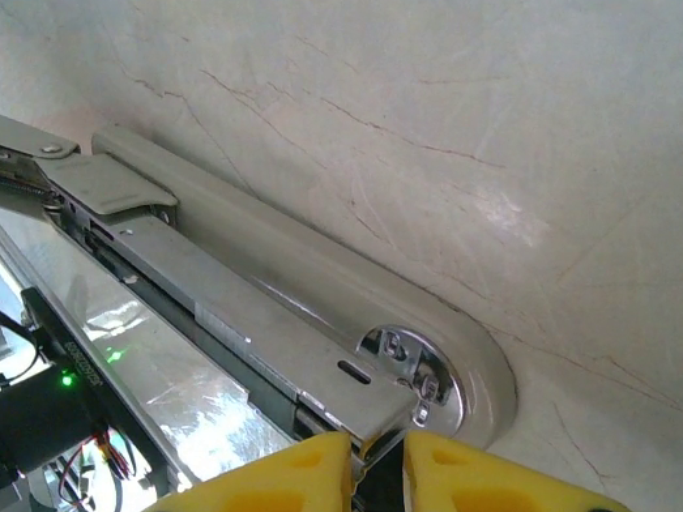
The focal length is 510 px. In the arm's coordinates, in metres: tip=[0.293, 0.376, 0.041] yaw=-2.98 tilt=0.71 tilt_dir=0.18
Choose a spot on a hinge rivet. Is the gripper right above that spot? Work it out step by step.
Hinge rivet: pixel (392, 344)
Spot straight below the gripper: (383, 453)
Offset right in the picture ≈ -0.011 m
Offset up in the picture ≈ 0.011 m
Picture right, in the arm's axes = (cos(yaw), sin(yaw)) = (cos(-2.98), sin(-2.98)) = (-0.987, -0.161)
Picture up, in the arm's axes = (-sin(yaw), cos(yaw)) = (0.161, -0.987)
Move = offset right × picture right + offset up × picture up = -0.011 × (-0.987, -0.161) + 0.011 × (0.161, -0.987) = (0.013, -0.009) m
Target = tip + move = (0.293, 0.376) + (0.013, -0.009) = (0.306, 0.367) m
Length of the move = √(0.013² + (-0.009)²) = 0.016 m
Lined up (within 0.02 m)? 0.016 < 0.02, so yes
